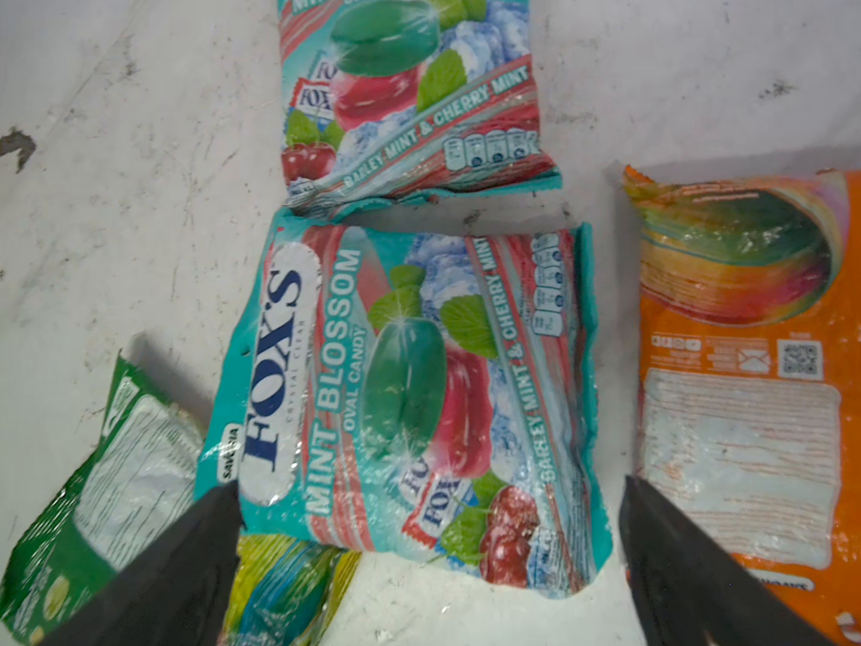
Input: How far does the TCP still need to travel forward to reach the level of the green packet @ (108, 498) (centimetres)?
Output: 6.2 centimetres
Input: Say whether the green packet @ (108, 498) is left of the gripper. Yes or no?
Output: yes
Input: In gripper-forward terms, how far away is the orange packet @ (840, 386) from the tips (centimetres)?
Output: 4.5 centimetres
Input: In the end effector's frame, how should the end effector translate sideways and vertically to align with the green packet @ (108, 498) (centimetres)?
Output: left 14.2 centimetres, down 8.4 centimetres
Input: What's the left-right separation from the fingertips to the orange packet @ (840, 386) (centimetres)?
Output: right 13.5 centimetres
